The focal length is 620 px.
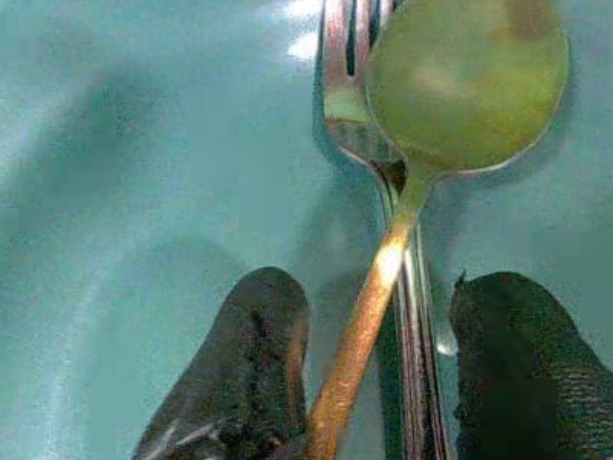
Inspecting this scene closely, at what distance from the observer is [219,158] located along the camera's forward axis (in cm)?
12.5

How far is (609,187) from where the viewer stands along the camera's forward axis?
4.69 inches

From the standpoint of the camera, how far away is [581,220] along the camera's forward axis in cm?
11.8

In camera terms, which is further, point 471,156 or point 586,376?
point 471,156

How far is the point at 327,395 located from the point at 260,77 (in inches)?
2.67

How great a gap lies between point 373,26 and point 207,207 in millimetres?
51

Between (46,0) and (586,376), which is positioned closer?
(586,376)

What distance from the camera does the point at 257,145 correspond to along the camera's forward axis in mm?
126

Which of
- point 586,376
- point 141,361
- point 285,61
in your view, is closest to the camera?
point 586,376

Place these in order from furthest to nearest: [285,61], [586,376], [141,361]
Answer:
[285,61], [141,361], [586,376]

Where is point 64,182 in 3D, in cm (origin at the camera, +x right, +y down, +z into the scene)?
(-4.4, -0.9, 11.5)

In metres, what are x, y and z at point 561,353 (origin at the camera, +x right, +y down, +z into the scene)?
(0.030, 0.015, 0.071)

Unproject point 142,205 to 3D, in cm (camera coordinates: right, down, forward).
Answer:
(-3.1, -0.5, 12.0)

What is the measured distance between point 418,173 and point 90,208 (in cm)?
6.1

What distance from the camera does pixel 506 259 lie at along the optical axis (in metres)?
0.114

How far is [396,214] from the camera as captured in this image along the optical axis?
0.111 m

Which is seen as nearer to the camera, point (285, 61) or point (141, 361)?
point (141, 361)

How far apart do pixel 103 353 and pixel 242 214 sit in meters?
0.036

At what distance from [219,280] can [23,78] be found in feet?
0.168

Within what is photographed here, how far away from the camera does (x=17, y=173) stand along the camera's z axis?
0.112 metres

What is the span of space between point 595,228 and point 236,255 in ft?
0.228

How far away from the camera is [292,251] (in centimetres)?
11.8

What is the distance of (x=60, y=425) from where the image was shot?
0.102 metres
